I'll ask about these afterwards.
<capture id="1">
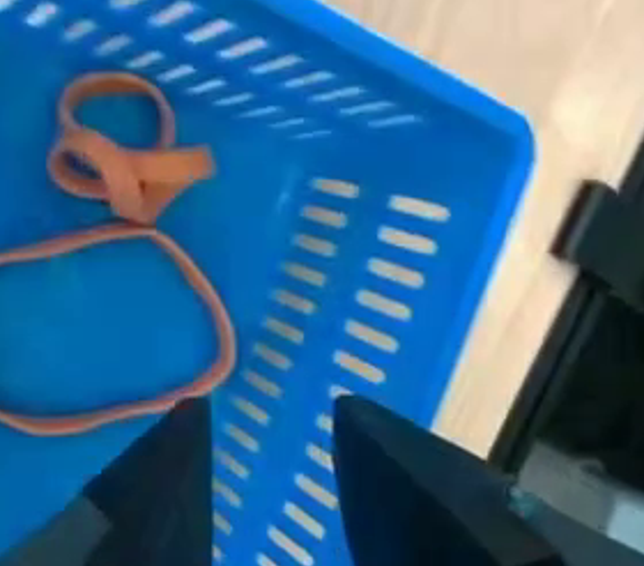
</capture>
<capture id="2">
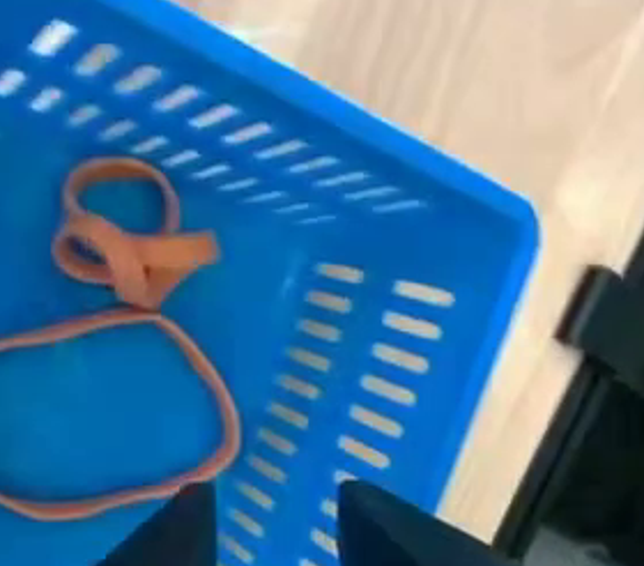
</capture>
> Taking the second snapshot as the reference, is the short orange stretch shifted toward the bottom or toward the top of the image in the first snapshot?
toward the top
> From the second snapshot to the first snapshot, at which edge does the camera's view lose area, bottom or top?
top
